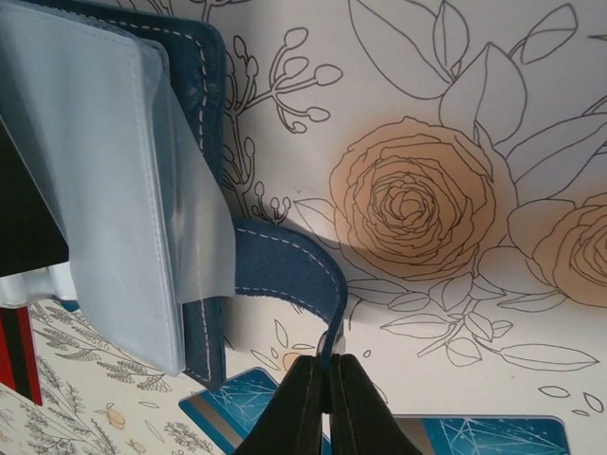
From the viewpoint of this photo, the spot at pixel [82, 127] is 0.097 meters away.
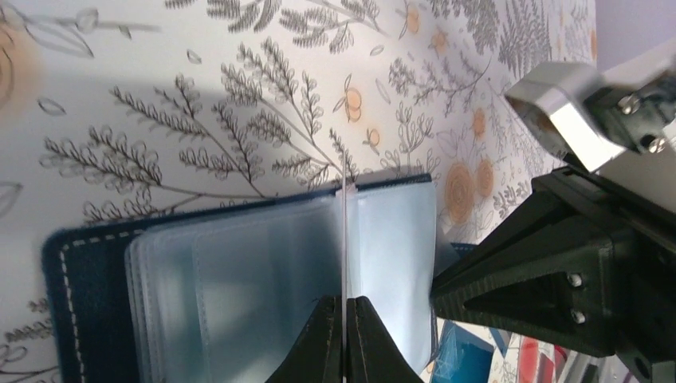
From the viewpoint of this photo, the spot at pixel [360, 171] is 0.151 meters away.
